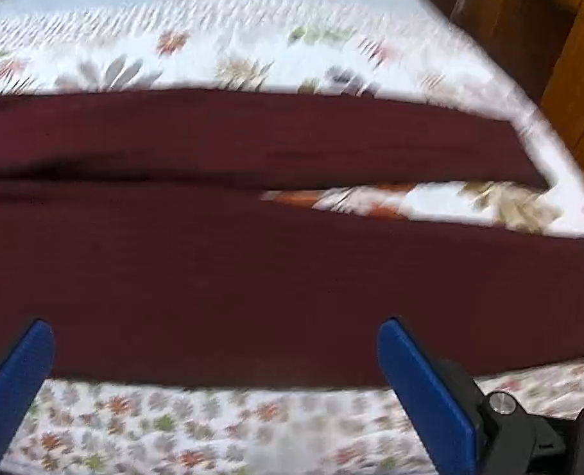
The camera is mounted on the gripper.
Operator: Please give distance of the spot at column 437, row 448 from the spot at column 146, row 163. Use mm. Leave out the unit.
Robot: 299
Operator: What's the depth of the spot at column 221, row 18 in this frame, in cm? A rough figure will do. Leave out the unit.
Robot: 55
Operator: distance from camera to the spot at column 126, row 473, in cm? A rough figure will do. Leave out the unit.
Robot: 20
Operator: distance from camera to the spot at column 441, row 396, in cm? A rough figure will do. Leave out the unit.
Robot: 9
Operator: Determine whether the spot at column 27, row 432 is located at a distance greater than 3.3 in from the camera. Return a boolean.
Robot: true
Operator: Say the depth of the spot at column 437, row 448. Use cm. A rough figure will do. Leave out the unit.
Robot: 8
